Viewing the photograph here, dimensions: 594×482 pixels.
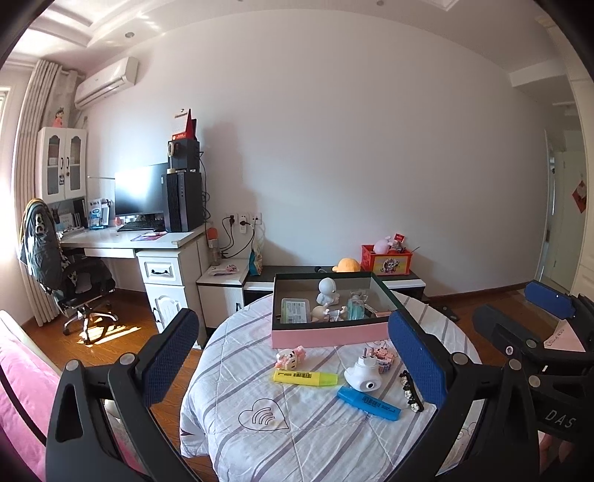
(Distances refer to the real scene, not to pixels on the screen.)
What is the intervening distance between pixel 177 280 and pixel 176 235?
0.265 meters

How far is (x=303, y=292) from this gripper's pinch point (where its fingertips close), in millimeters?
496

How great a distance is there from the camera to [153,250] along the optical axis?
1.085 m

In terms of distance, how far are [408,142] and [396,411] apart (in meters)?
1.729

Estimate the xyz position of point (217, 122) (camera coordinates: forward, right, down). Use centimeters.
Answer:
(142.2, -53.3, -87.9)

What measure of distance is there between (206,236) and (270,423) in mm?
1384

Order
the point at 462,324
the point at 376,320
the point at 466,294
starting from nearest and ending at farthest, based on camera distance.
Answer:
the point at 376,320 → the point at 462,324 → the point at 466,294

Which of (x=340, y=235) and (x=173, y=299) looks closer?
(x=173, y=299)

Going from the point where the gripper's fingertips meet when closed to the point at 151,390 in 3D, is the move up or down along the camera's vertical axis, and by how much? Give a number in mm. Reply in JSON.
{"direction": "down", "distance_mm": 18}

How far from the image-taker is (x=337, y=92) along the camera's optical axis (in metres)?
1.366

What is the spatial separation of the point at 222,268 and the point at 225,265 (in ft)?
0.195

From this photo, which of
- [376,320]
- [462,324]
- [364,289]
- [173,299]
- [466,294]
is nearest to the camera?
[376,320]

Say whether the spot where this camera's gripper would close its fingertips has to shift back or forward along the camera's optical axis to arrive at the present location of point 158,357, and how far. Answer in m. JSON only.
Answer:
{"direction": "back", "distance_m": 0.063}

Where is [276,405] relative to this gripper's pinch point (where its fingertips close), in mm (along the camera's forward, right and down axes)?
(140, -22, 199)

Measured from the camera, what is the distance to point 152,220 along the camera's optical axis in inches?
58.26

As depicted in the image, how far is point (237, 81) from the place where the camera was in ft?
4.413

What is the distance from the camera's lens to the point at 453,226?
1579 mm

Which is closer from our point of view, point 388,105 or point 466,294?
point 388,105

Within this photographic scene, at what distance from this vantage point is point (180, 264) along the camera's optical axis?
1.118 metres

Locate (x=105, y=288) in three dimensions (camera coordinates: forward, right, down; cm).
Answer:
(127.3, -139.7, 33.3)

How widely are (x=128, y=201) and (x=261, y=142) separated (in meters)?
1.099

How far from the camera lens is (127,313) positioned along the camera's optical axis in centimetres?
153.9

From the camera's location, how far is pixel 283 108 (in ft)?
4.600

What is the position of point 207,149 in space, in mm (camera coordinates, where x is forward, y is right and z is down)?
(1469, -606, -679)

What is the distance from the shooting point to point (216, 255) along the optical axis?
5.082ft

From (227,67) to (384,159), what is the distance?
1380 mm

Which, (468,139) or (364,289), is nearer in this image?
(364,289)
